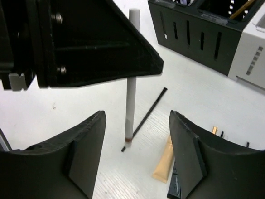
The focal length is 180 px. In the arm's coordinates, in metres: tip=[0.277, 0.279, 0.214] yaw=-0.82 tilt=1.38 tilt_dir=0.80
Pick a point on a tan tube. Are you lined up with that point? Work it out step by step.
Tan tube: pixel (163, 165)
Spot straight below the gripper: (166, 154)
Offset right in the picture: about -0.006 m
Offset up in the picture: about -0.017 m
Picture right, in the arm's axes = (cos(yaw), sin(yaw)) = (cos(-0.82), sin(-0.82)) = (0.682, -0.731)
Picture up, in the arm's axes = (-sin(yaw), cos(yaw)) = (0.731, 0.682)
Move = offset right * picture right + offset up * picture up = -0.006 * (0.682, -0.731) + (-0.017) * (0.731, 0.682) = (-0.017, -0.007) m
Target = tip + move = (0.277, 0.279) + (-0.017, -0.007) = (0.260, 0.272) m
Length of the move = sqrt((-0.017)^2 + (-0.007)^2) = 0.018 m
Lined up (within 0.02 m)? 0.018 < 0.02, so yes
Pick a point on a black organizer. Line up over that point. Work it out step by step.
Black organizer: pixel (197, 31)
Spot straight below the gripper: (166, 154)
Offset right in the picture: about 0.084 m
Offset up in the picture: about 0.198 m
Picture right, in the arm's axes = (cos(yaw), sin(yaw)) = (cos(-0.82), sin(-0.82)) = (0.682, -0.731)
Picture up, in the arm's axes = (-sin(yaw), cos(yaw)) = (0.731, 0.682)
Move = offset right * picture right + offset up * picture up = 0.084 * (0.682, -0.731) + 0.198 * (0.731, 0.682) = (0.202, 0.074) m
Target = tip + move = (0.277, 0.279) + (0.202, 0.074) = (0.479, 0.353) m
Length of the move = sqrt(0.202^2 + 0.074^2) = 0.215 m
Lined up already (within 0.02 m)? 0.215 >= 0.02, so no
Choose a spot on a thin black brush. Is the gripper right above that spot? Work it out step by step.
Thin black brush: pixel (149, 113)
Spot straight below the gripper: (166, 154)
Offset right in the picture: about -0.029 m
Offset up in the picture: about 0.087 m
Picture right, in the arm's axes = (cos(yaw), sin(yaw)) = (cos(-0.82), sin(-0.82)) = (0.682, -0.731)
Picture up, in the arm's axes = (-sin(yaw), cos(yaw)) = (0.731, 0.682)
Move = offset right * picture right + offset up * picture up = -0.029 * (0.682, -0.731) + 0.087 * (0.731, 0.682) = (0.044, 0.081) m
Target = tip + move = (0.277, 0.279) + (0.044, 0.081) = (0.321, 0.360) m
Length of the move = sqrt(0.044^2 + 0.081^2) = 0.092 m
Lined up (within 0.02 m)? 0.092 >= 0.02, so no
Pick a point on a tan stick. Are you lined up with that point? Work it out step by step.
Tan stick: pixel (249, 1)
Spot straight below the gripper: (166, 154)
Offset right in the picture: about 0.171 m
Offset up in the picture: about 0.219 m
Picture right, in the arm's axes = (cos(yaw), sin(yaw)) = (cos(-0.82), sin(-0.82)) = (0.682, -0.731)
Picture up, in the arm's axes = (-sin(yaw), cos(yaw)) = (0.731, 0.682)
Move = offset right * picture right + offset up * picture up = 0.171 * (0.682, -0.731) + 0.219 * (0.731, 0.682) = (0.277, 0.024) m
Target = tip + move = (0.277, 0.279) + (0.277, 0.024) = (0.554, 0.303) m
Length of the move = sqrt(0.277^2 + 0.024^2) = 0.278 m
Lined up (within 0.02 m)? 0.278 >= 0.02, so no
